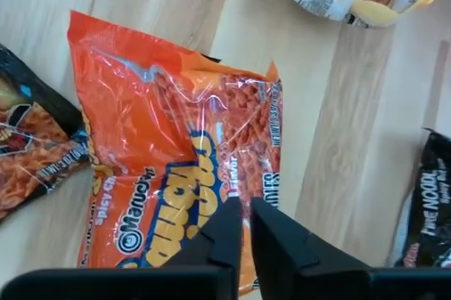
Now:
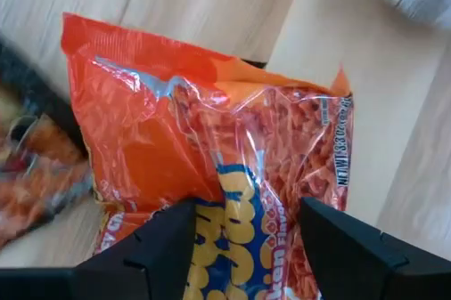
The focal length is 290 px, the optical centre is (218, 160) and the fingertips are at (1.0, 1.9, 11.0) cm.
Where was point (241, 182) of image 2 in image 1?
[206, 143]
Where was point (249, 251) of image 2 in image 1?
[213, 191]
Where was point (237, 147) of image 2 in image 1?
[203, 119]
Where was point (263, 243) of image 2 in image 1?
[220, 187]
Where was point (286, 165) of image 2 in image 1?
[237, 132]
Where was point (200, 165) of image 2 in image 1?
[175, 133]
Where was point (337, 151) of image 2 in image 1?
[271, 122]
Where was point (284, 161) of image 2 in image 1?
[236, 129]
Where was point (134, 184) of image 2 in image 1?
[125, 150]
